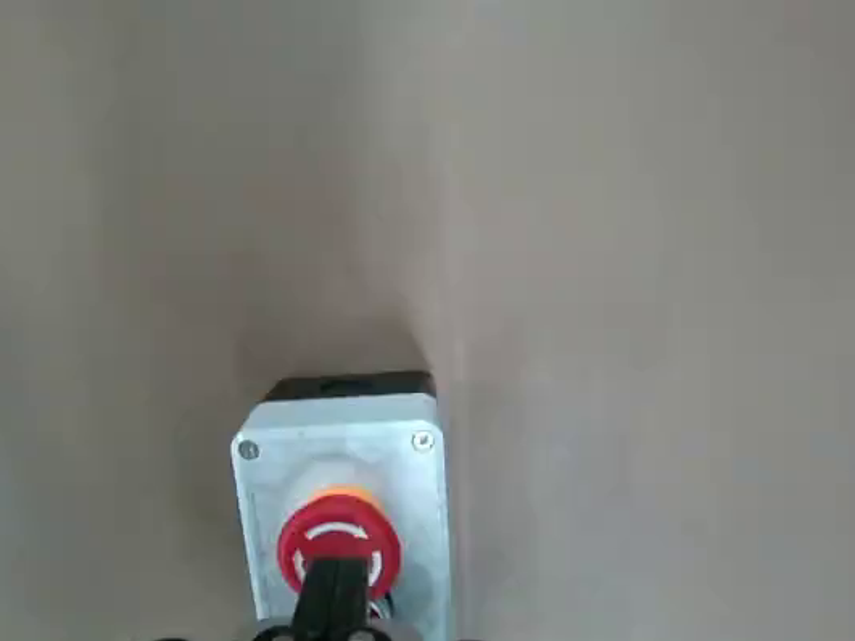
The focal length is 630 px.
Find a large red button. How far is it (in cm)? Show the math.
Position in the image: (342, 524)
Opposite edges: (280, 539), (400, 549)
Size in the image = √((400 − 280)² + (549 − 539)²) = 120 px
Actual size ≈ 3.8 cm
Depth = focal length × actual size / size in the image = 630 × 3.8 / 120 = 19.9 cm
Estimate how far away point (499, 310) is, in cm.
25.6
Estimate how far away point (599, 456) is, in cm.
27.3
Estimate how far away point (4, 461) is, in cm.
28.8
